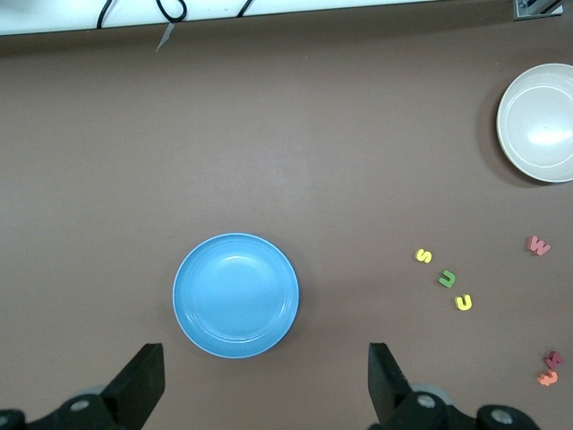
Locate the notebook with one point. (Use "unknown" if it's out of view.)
unknown
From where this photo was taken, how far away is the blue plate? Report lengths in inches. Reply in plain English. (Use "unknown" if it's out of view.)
The depth of the blue plate is 22.3 inches.
